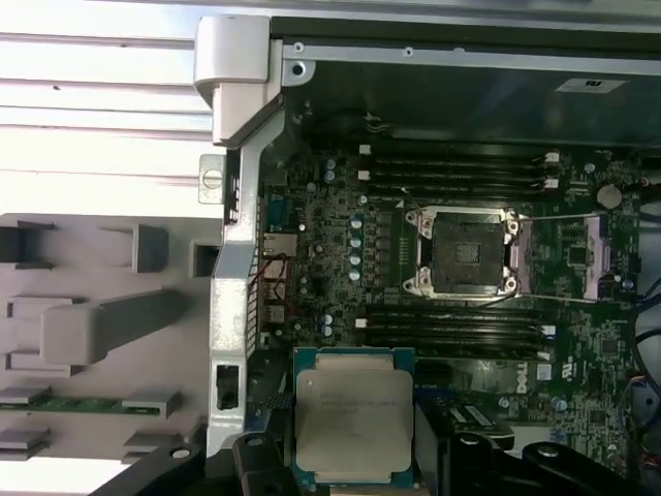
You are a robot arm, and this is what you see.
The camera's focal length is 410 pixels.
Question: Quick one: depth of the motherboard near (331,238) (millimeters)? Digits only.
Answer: 337

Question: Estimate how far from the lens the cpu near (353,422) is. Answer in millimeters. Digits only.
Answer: 146

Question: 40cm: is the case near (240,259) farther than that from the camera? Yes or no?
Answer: No.

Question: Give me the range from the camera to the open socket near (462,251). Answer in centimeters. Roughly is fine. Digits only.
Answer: 33

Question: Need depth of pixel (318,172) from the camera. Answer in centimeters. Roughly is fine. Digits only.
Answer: 34

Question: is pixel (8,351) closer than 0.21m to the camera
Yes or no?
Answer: No.

